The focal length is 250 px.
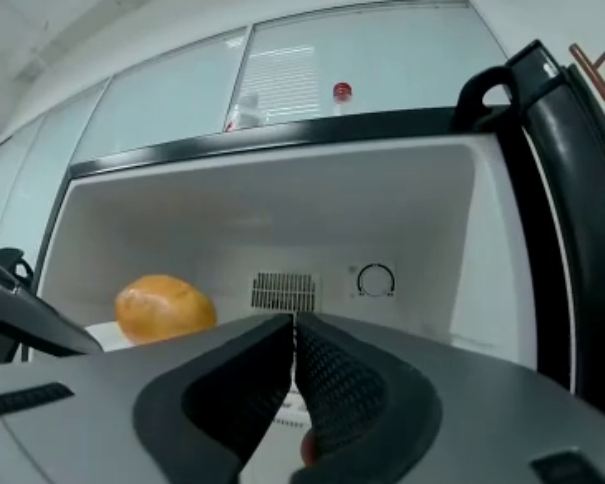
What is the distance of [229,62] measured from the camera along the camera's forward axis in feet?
2.922

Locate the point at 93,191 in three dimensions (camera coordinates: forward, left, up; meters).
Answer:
(0.211, 0.217, 0.043)

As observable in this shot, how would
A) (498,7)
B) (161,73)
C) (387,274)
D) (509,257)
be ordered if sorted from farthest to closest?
(161,73), (498,7), (387,274), (509,257)

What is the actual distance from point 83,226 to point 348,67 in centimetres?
89.6

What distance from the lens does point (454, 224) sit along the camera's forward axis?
6.23 inches

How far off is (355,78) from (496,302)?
85.3 cm

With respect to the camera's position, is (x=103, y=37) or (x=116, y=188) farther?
(x=103, y=37)

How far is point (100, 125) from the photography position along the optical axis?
104.6cm

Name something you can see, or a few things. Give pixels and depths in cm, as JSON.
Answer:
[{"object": "bun", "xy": [164, 309], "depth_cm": 19.4}]

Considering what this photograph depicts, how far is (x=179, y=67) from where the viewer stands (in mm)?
980

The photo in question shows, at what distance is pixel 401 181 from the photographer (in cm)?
15.6

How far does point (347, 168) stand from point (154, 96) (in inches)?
50.27

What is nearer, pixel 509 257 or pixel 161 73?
pixel 509 257

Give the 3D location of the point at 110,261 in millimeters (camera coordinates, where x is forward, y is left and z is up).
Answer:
(256, 225, -31)

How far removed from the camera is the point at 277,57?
829mm

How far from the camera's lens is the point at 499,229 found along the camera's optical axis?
4.12 inches

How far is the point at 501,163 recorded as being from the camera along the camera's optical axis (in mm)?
106

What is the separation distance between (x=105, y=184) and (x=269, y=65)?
905mm
